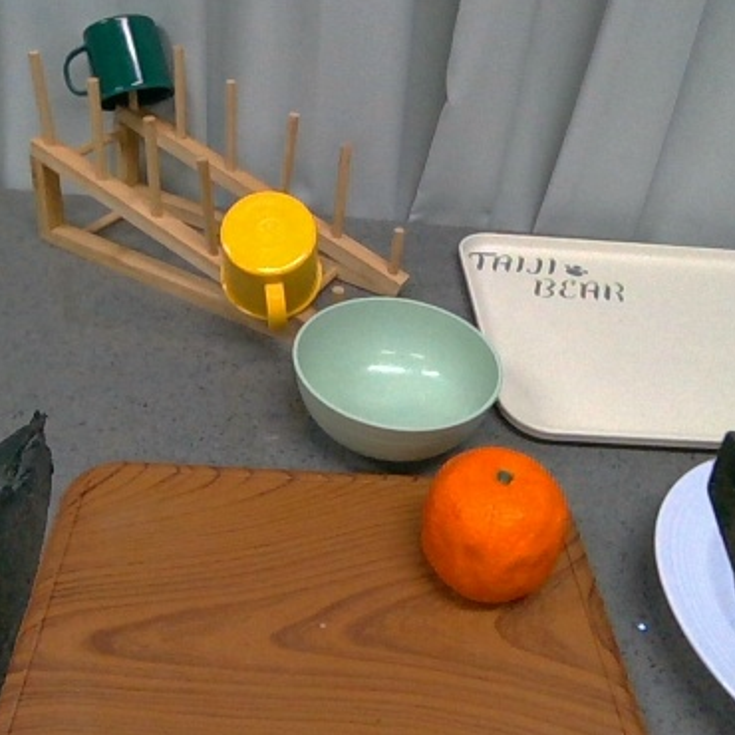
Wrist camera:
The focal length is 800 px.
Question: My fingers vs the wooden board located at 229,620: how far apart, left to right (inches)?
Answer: About 1.8 inches to the left, I think.

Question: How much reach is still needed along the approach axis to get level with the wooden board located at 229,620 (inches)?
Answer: Around 7.5 inches forward.

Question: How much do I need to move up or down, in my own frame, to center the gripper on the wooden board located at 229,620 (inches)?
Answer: Around 10.7 inches down, I think.

